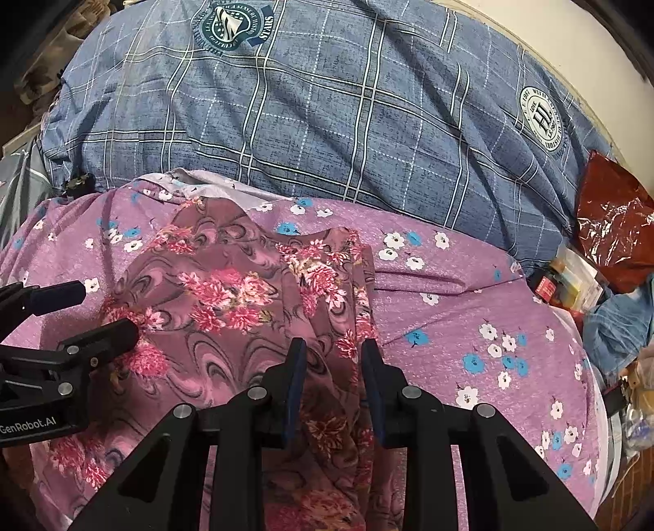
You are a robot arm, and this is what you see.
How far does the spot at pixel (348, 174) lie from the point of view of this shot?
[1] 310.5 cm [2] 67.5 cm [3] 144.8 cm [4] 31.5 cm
4

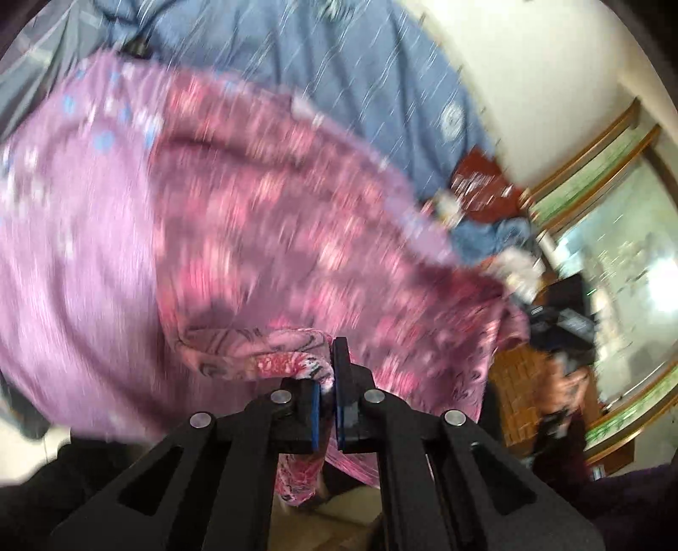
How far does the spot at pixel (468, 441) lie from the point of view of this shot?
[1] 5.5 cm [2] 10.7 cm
1

